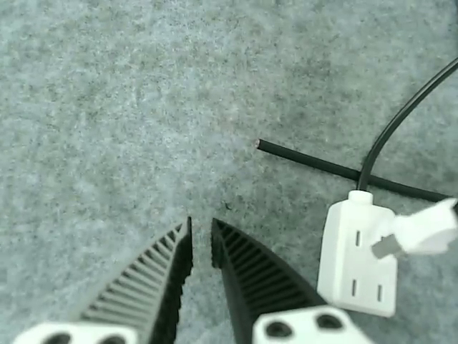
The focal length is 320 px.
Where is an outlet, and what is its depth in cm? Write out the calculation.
Pixel: (358, 282)
Opposite edges: (355, 310), (365, 192)
Size in pixels = sqrt((365 - 355)**2 + (310 - 192)**2) = 118 px
True size ~ 5.5 cm
Distance from the camera = focal length * true size / size in pixels = 320 * 5.5 / 118 = 14.9 cm
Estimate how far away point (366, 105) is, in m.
0.182
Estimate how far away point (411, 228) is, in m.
0.124
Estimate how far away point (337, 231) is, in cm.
15.0
